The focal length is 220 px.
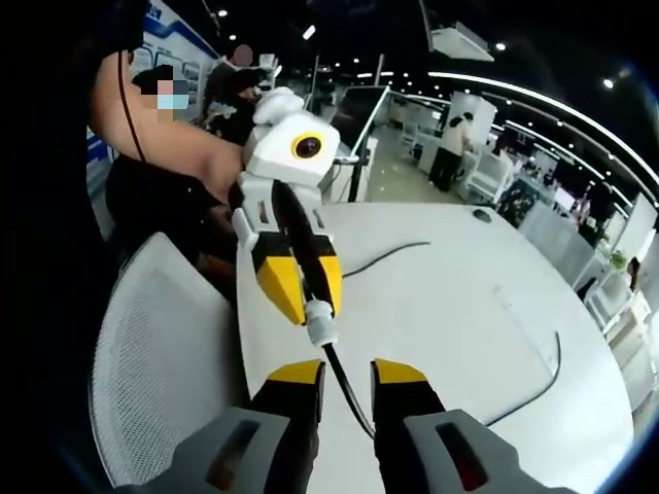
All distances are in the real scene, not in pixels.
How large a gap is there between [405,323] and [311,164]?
0.310 metres

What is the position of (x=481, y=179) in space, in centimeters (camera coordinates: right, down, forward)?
(173.4, -92.4, 213.7)

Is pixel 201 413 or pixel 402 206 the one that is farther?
pixel 402 206

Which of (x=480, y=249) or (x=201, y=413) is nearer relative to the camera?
(x=201, y=413)

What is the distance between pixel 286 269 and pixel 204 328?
0.861 feet

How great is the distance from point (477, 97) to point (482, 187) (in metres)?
3.064

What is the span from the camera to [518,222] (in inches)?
74.34

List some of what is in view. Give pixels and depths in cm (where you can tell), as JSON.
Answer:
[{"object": "thin black cable", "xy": [346, 396]}, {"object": "gland", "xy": [320, 327], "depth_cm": 12.3}]

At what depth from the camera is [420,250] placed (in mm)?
546

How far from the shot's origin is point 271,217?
15.3cm

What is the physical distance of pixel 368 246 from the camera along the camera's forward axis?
1.715 feet

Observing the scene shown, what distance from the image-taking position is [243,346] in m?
0.285

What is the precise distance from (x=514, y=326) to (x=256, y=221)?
0.565m

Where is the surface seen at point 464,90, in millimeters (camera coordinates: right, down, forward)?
(2927, -3856, 3330)

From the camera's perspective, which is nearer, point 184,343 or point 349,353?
point 184,343

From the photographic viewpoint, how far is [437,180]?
3.330 metres

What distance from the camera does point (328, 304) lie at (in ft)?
0.457

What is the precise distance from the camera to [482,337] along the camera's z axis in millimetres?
352
